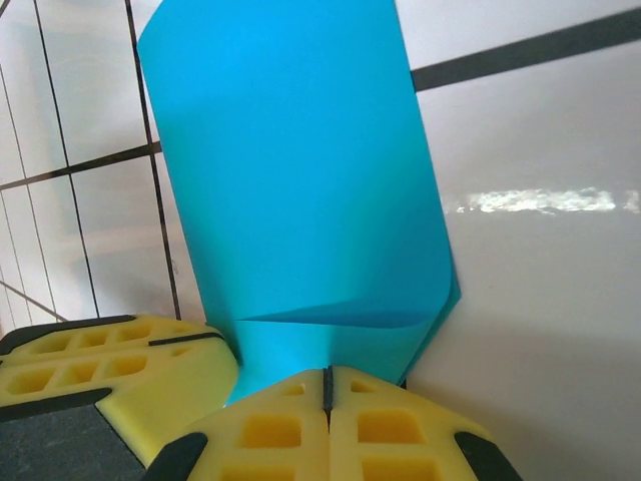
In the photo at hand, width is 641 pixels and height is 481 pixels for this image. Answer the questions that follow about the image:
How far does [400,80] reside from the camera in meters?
0.074

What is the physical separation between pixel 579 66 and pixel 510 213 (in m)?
0.023

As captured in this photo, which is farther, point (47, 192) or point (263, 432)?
point (47, 192)

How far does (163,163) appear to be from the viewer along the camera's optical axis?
14.0 centimetres

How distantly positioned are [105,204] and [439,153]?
16.7 centimetres

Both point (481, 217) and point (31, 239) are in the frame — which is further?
point (31, 239)

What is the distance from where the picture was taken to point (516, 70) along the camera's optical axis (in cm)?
6.1

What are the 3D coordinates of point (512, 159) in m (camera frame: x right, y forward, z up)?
(0.031, 0.064, 0.014)

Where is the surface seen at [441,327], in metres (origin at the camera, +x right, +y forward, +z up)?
(0.024, 0.079, -0.016)

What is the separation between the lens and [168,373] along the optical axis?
0.108 m

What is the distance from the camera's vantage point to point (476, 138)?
0.220 feet

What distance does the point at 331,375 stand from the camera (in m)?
0.085

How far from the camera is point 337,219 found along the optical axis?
9.1cm

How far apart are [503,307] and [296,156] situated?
5.6cm

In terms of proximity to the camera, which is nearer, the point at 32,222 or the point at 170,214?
the point at 170,214

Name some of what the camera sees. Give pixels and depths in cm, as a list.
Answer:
- sheet (290, 169): 9.8 cm

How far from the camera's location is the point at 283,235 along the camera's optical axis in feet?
0.342

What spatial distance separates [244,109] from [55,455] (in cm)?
9.7
